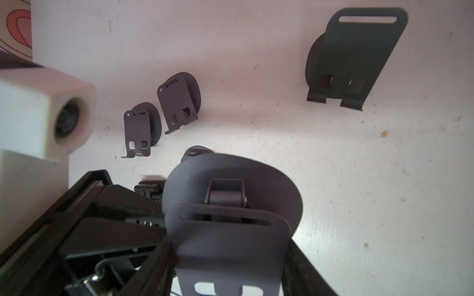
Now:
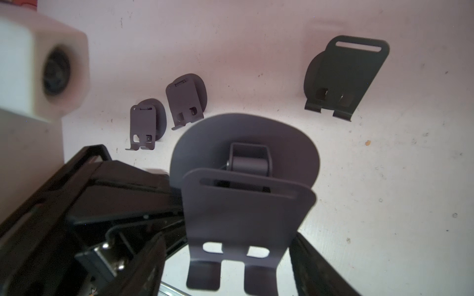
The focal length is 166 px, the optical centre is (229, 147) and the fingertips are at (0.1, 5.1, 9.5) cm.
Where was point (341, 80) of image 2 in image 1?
[347, 63]
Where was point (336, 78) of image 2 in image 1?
[342, 61]
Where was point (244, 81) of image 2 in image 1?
[239, 75]
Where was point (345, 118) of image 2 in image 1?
[355, 107]
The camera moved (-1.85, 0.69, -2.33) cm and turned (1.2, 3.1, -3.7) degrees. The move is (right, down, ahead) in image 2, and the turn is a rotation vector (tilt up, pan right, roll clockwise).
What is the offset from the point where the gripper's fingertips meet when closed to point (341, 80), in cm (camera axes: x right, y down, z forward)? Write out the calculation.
Match in image 1: (347, 63)
Lens distortion: small
With the camera's turn undone = (347, 63) rotated by (-1.2, -3.1, 3.7) degrees = (338, 77)
Shift in x = 338 - 341 = -3 px, too small to triangulate
Depth by eye: about 20.2 cm
Right of the camera: about 13.7 cm
Down from the camera: about -7.7 cm
From the fingertips = (right, down, depth) - fingertips = (13.7, -7.7, 20.2) - (0.1, 5.1, 9.5) = (13.6, -12.8, 10.7) cm
If I closed now, would that point be between the fingertips? no
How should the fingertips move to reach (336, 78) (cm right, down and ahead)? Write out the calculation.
Match in image 1: (342, 61)
Lens distortion: small
With the camera's turn undone = (342, 61) rotated by (-1.2, -3.1, 3.7) degrees = (333, 75)
Shift in x = 333 - 336 = -3 px, too small to triangulate
Depth by eye: about 20.4 cm
Right of the camera: about 13.2 cm
Down from the camera: about -7.9 cm
From the fingertips = (right, down, depth) - fingertips = (13.2, -7.9, 20.4) - (0.1, 5.1, 9.5) = (13.1, -13.0, 10.9) cm
If I closed now, would that point be between the fingertips? no
